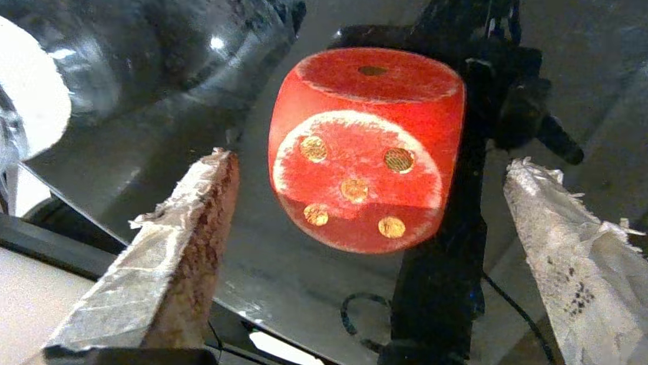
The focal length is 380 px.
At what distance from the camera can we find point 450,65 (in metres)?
0.135

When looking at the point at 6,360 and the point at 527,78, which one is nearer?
the point at 527,78

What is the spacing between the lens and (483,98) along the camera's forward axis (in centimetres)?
13.7

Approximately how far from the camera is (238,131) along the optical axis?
17.3cm

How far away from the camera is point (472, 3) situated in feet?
0.407

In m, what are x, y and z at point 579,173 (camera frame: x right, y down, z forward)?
(0.097, -0.004, 0.139)

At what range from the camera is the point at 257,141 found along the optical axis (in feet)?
0.564

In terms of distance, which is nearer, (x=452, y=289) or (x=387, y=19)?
(x=387, y=19)

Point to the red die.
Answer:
[368,148]

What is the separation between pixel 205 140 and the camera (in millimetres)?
181

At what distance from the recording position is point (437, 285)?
0.601 ft

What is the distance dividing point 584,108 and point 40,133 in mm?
211

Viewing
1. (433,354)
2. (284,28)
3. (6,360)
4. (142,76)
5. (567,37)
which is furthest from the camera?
(6,360)

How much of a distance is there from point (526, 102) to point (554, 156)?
2.4 cm

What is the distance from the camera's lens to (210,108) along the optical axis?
0.172m

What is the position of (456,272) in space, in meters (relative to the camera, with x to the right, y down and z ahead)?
(0.063, 0.043, 0.176)

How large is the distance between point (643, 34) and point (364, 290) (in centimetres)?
15.5
